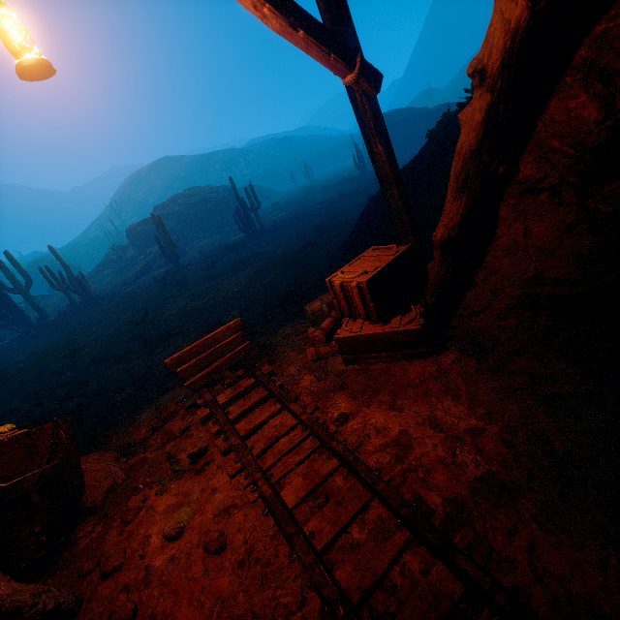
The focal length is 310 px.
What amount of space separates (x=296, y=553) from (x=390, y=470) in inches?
38.2

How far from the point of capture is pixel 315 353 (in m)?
4.50

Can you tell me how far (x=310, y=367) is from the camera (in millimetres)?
4516

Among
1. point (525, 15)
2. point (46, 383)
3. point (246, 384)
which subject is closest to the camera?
point (525, 15)

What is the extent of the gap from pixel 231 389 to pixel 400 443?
255 centimetres

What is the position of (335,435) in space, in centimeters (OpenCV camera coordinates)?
(26, 129, 320)

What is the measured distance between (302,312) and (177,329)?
4.57 metres

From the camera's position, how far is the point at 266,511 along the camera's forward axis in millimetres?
2596

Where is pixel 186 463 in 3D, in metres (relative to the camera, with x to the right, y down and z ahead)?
(-1.45, 1.81, 3.65)

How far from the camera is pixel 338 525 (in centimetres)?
238

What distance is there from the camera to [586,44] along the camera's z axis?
2.04 metres

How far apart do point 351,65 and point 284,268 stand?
8212 millimetres

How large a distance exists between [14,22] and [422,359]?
443 cm

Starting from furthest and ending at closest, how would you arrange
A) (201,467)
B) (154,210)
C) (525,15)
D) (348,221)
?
(154,210)
(348,221)
(201,467)
(525,15)

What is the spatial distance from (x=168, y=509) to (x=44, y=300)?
32611 millimetres

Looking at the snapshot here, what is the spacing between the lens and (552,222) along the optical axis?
2604mm

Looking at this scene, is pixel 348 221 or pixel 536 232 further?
pixel 348 221

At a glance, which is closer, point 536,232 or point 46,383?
point 536,232

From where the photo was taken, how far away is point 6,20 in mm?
2016

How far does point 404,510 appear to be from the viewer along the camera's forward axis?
223 centimetres

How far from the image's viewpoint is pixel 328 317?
4.77 metres

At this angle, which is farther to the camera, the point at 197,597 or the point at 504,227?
the point at 504,227

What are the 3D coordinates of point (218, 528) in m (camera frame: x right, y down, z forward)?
(-0.80, 1.90, 2.69)
